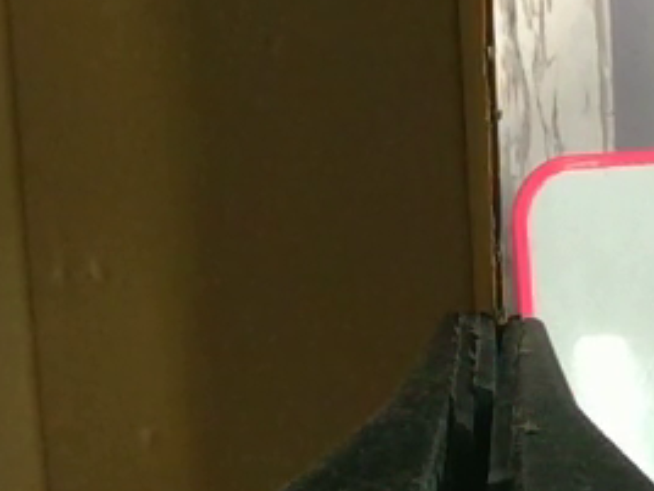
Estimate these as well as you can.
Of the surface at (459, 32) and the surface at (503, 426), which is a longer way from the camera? the surface at (459, 32)
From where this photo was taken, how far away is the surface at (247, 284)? 8.1 in
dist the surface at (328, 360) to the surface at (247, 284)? 0.8 in
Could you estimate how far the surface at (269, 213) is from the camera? 7.9 in
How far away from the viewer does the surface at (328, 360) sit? 7.9 in
